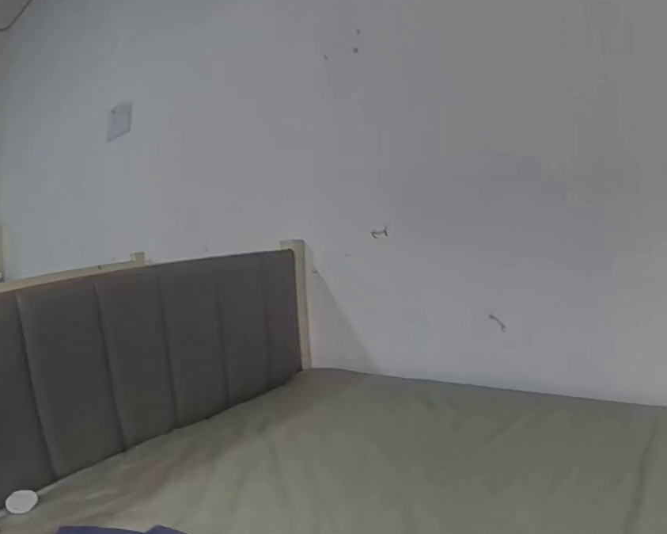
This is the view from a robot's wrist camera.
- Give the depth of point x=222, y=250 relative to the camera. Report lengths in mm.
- 1596 mm.
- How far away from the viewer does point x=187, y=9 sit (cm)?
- About 170.8 cm.
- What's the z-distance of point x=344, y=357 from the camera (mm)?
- About 1325 mm from the camera.
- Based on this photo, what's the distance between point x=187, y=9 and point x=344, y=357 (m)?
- I'd say 1.565 m.
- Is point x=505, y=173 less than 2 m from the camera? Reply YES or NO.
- YES
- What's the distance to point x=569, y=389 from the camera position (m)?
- It's roughly 0.946 m from the lens.
